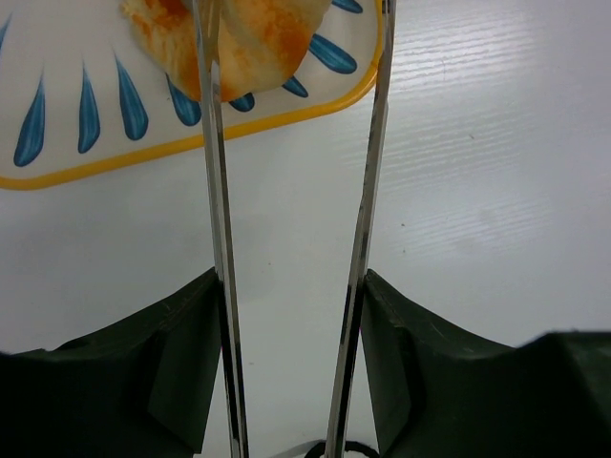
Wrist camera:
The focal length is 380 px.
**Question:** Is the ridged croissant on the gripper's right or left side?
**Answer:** Left

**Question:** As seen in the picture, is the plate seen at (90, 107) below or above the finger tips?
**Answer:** Above

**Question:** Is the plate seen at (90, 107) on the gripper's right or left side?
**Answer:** Left

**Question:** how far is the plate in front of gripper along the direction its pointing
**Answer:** 11.6 centimetres

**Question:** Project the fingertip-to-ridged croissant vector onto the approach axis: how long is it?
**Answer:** 11.1 centimetres

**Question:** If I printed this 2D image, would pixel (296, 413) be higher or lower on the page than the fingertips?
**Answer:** Lower

